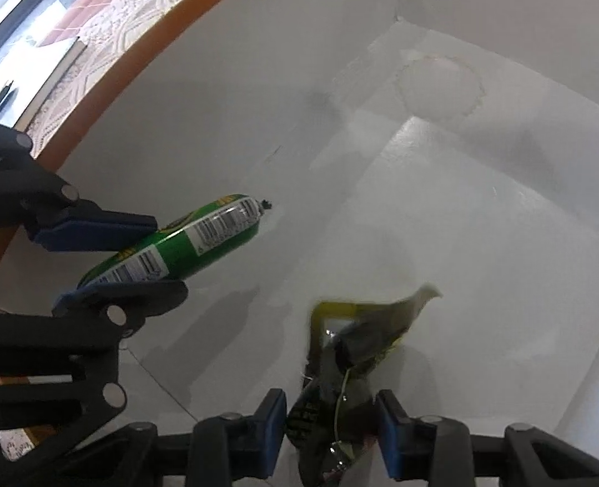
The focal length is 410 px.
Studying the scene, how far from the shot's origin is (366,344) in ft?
0.420

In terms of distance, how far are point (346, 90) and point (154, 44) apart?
138mm

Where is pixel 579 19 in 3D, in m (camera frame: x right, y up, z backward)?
(0.136, 0.121, -0.152)

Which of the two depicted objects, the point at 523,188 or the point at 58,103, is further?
the point at 58,103

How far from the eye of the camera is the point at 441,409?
0.166 metres

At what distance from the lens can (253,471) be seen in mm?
88

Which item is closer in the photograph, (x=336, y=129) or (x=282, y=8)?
(x=282, y=8)

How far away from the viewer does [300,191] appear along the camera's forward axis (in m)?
0.228

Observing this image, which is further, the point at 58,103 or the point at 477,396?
the point at 58,103

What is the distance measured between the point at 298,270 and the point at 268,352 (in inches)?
1.75

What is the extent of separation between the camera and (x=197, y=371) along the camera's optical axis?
0.206m

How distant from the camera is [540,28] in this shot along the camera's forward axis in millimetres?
177

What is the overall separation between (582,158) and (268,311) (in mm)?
191

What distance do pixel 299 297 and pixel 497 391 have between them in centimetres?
10.5

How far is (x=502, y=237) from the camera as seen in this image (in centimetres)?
18.7

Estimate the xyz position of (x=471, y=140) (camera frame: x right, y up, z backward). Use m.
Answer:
(0.092, 0.059, -0.210)

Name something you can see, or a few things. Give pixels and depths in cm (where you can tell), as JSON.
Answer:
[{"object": "dark olive-green snack packet", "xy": [337, 349], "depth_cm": 12.6}, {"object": "sausage", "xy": [186, 247]}]

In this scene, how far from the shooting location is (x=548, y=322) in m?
0.166
